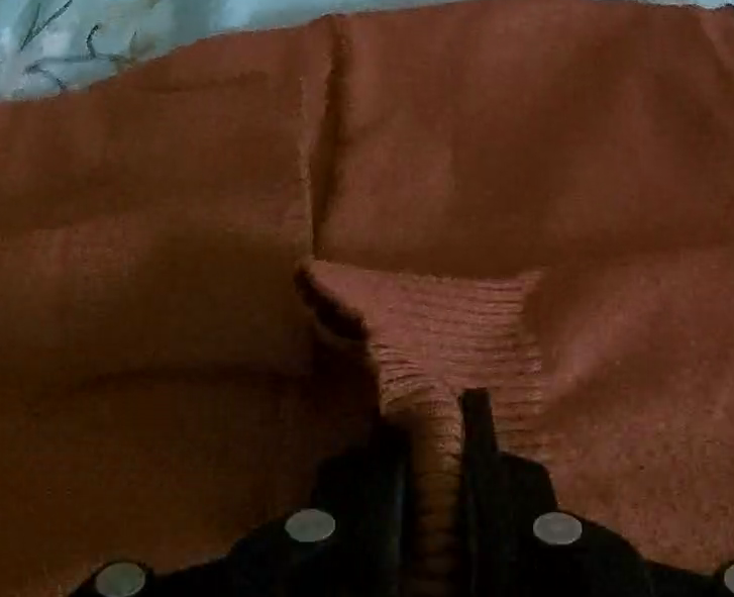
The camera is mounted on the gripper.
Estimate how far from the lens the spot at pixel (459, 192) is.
18 cm.
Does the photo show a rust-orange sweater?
Yes.
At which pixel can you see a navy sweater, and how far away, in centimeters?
No navy sweater in view, so I can't say.
